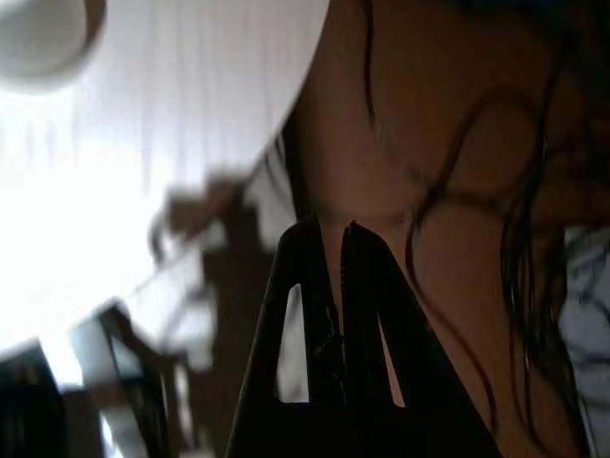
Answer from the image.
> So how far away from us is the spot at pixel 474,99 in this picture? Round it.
I'd say 67 cm.
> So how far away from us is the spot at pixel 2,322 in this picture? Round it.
I'd say 29 cm.
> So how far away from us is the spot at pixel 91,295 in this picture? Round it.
I'd say 30 cm.
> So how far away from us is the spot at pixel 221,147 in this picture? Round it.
I'd say 31 cm.
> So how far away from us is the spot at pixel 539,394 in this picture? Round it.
I'd say 69 cm.
